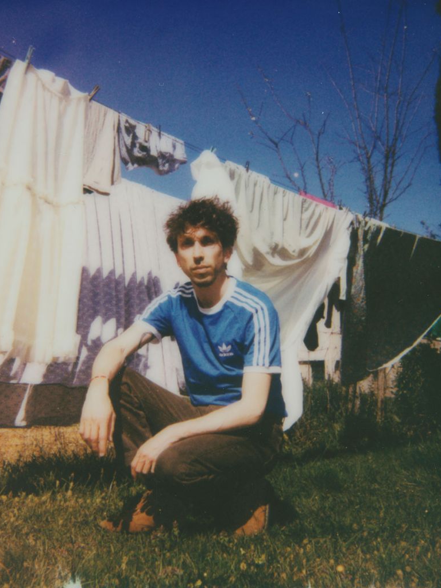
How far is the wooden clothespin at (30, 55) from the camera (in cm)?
238.5
